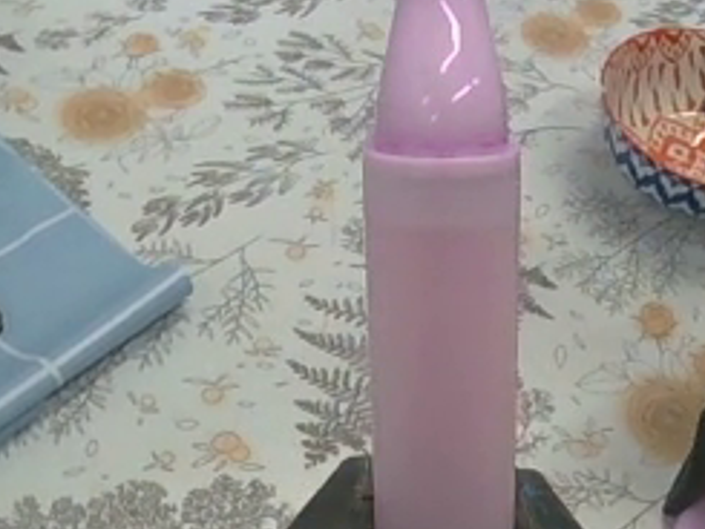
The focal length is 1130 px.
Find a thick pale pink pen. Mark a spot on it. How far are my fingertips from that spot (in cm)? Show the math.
Where the fingertips would meet: pixel (444, 492), depth ~ 14.9 cm
Thick pale pink pen: pixel (441, 346), depth ~ 10.5 cm
Ahead = object depth - fingertip depth = 10.5 - 14.9 = -4.4 cm
Right of the fingertips ~ 0.0 cm
Down from the fingertips ~ -1.9 cm
Straight-line distance = sqrt(ahead**2 + right**2 + down**2) = sqrt((-4.4)**2 + 0.0**2 + (-1.9)**2) = 4.8 cm
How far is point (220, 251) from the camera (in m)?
0.519
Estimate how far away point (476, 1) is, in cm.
10.0
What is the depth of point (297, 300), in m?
0.510
